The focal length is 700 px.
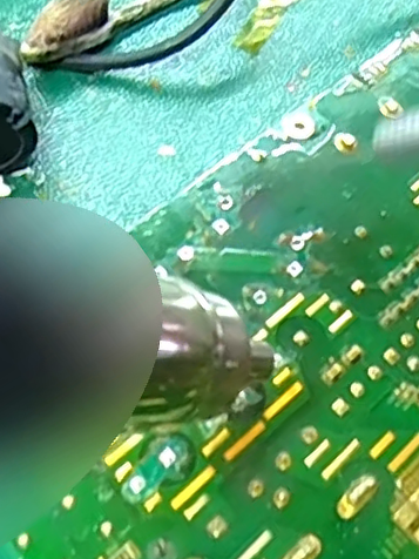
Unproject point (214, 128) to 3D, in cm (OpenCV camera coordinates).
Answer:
(0.2, -4.8, 22.6)

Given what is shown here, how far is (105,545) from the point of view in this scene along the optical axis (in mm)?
126

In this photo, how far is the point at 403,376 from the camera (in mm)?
142

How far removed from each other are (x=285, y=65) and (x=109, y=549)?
6.91 inches

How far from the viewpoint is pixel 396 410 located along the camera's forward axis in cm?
13.8

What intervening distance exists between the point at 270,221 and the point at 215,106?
0.270ft

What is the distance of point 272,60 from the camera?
0.244 meters

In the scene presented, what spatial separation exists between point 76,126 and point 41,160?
18 millimetres

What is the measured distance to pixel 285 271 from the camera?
15.6cm

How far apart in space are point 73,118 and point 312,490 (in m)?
0.145

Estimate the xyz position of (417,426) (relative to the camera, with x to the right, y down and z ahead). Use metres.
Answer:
(0.041, 0.029, 0.137)

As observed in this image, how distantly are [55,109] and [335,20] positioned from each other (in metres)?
0.109

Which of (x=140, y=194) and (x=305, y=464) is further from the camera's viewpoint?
(x=140, y=194)

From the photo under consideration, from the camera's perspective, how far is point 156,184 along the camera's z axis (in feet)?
0.695

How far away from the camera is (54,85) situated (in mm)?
233

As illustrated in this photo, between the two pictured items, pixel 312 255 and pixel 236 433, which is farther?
pixel 312 255

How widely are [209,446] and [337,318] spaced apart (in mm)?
39

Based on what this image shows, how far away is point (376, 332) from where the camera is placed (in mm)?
147

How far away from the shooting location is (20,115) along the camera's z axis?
0.192 m

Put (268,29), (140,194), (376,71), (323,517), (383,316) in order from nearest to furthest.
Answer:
(323,517) → (383,316) → (376,71) → (140,194) → (268,29)

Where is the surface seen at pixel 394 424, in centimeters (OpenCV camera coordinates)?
(3.7, 2.9, 13.7)

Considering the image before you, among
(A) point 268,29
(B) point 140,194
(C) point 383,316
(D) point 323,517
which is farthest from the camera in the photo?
(A) point 268,29

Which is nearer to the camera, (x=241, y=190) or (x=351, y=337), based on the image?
(x=351, y=337)
